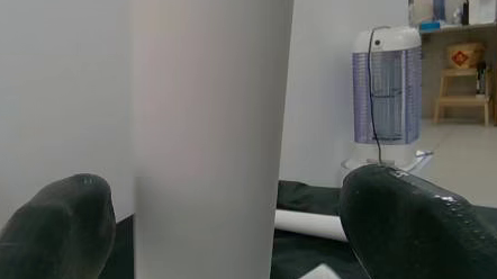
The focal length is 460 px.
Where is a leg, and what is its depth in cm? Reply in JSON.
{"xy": [210, 170], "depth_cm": 9.4}
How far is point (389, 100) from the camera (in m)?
0.978
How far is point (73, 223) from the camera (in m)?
0.078
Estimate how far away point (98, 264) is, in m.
0.087
